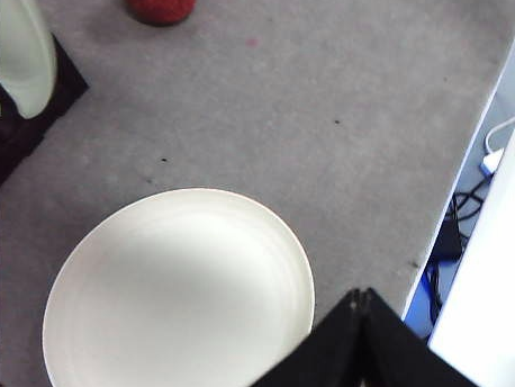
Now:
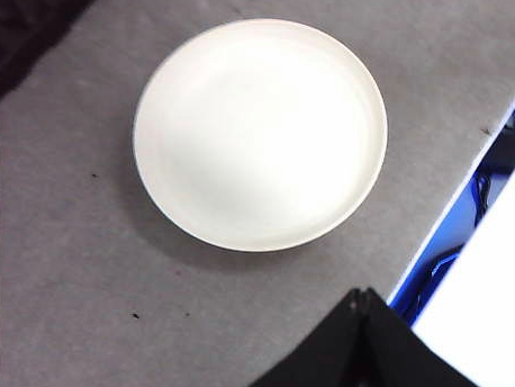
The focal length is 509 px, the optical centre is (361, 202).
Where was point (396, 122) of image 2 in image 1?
[324, 269]
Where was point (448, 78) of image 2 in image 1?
[369, 216]
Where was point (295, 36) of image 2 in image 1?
[210, 200]
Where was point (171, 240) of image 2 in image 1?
out of view
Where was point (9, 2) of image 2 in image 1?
out of view
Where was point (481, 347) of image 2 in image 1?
out of view
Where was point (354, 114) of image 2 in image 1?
[280, 270]
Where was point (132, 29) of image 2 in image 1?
[38, 216]
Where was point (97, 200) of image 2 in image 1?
out of view
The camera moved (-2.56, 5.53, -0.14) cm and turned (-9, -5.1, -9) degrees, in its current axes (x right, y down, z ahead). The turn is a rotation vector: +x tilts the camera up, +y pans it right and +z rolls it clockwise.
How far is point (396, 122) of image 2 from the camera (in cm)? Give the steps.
Same point in image 1: (324, 269)
Lens distortion: small
With the camera's turn undone = (324, 269) rotated by (9, 5.1, 9) degrees = (366, 186)
Disparity in y = 186 − 122 = 64 px
Pixels from centre = 186 − 202 = -16 px
Depth = (focal length × move down − pixels from centre × move ahead) / disparity = (509 × 5.53 − (-16) × (-0.14)) / 64 = (2814.77 − 2.24) / 64 = 2812.53 / 64 = 43.9 cm
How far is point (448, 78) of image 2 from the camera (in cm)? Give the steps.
Same point in image 1: (369, 216)
Lens distortion: small
With the camera's turn undone = (369, 216) rotated by (9, 5.1, 9) degrees = (419, 141)
Disparity in y = 141 − 78 = 63 px
Pixels from centre = 141 − 202 = -61 px
Depth = (focal length × move down − pixels from centre × move ahead) / disparity = (509 × 5.53 − (-61) × (-0.14)) / 63 = (2814.77 − 8.54) / 63 = 2806.23 / 63 = 44.5 cm
